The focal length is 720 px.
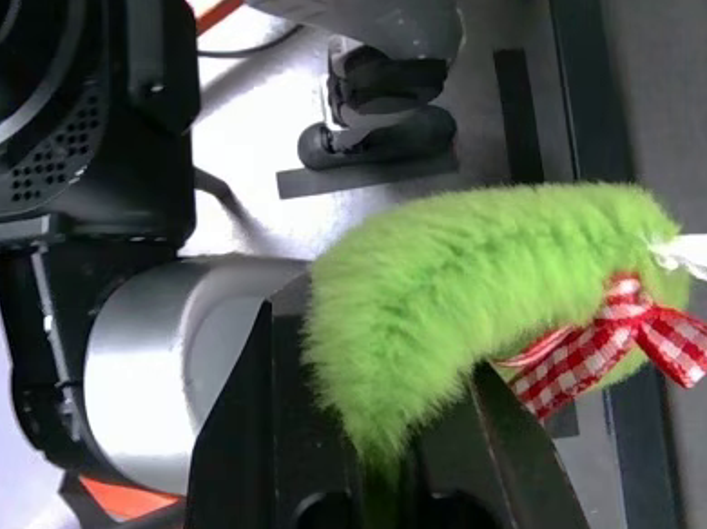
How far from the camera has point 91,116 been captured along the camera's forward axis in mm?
187

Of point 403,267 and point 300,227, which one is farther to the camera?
point 300,227

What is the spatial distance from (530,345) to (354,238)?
0.080 feet

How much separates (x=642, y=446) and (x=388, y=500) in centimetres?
85.7

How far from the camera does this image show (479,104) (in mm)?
972

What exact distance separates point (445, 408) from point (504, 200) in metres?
0.025

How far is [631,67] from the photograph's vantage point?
946 millimetres

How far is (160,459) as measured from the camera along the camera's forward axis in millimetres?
235

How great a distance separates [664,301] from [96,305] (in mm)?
192

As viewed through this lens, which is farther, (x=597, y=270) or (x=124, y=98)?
(x=124, y=98)

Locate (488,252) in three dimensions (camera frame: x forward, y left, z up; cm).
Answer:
(7.4, -1.3, 0.1)

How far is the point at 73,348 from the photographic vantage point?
22.7 centimetres

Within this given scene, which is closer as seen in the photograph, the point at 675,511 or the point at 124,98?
the point at 124,98

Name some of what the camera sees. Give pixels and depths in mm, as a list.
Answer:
- fuzzy green charm (475, 294): 73 mm
- red-checked bow (620, 336): 87 mm

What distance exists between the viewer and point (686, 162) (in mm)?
927

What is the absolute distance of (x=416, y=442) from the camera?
2.65 inches

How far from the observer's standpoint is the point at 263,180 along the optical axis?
3.223 feet

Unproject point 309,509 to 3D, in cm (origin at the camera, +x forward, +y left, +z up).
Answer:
(6.2, 0.4, -2.1)
